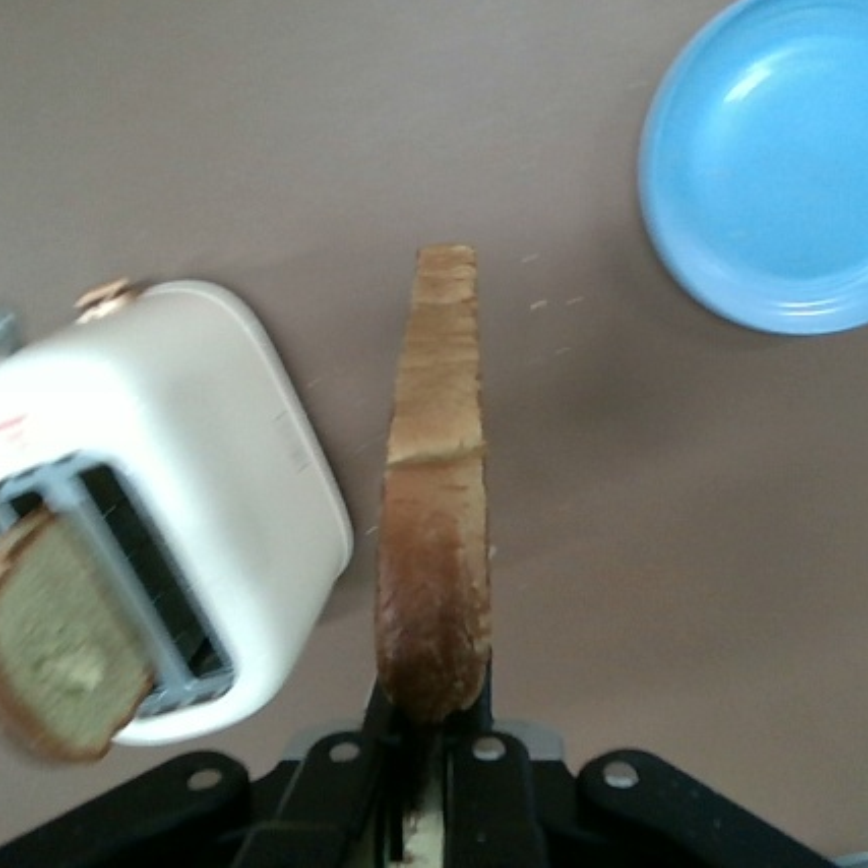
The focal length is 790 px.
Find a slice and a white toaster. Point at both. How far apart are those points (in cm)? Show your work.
Slice: pixel (59, 669), depth ≈ 35.9 cm
White toaster: pixel (149, 421), depth ≈ 37.1 cm
Offset across the image ≈ 12.0 cm
Depth offset = 37.1 - 35.9 = 1.2 cm
Distance = √(offset across the image² + depth offset²) = √(12.0² + 1.2²) = 12.1 cm
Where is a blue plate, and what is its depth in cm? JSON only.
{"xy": [828, 141], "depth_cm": 45.5}
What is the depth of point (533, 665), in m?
0.59
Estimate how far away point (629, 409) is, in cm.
52.1
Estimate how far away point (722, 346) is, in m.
0.50
